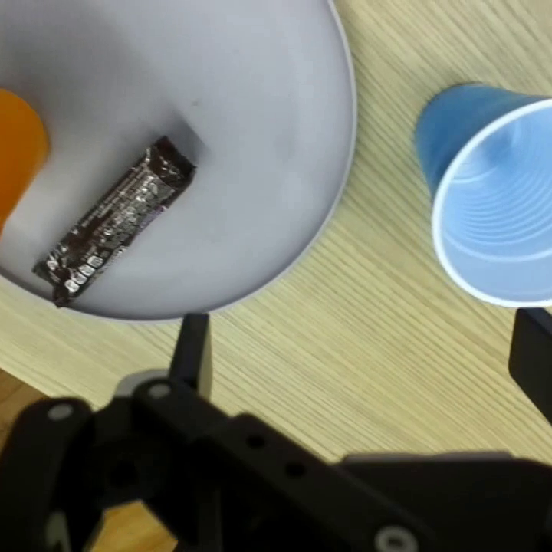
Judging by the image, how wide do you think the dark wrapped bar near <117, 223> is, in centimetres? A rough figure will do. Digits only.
3
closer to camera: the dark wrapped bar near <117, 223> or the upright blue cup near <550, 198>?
upright blue cup
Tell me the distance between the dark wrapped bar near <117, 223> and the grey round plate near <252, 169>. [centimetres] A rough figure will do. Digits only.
9
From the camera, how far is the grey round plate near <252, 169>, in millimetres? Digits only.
339
